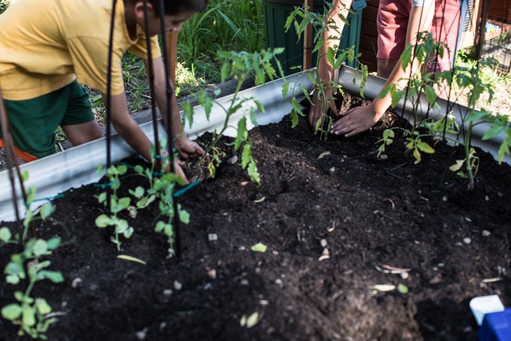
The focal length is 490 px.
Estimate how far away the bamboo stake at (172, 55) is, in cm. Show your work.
Opposite edges: (175, 31), (172, 84)
Physical size: about 27.7 cm
Apparent size = sqrt((175 - 172)^2 + (84 - 31)^2) = 53 px
Depth = focal length * physical size / apparent size = 490 * 27.7 / 53 = 256.1 cm
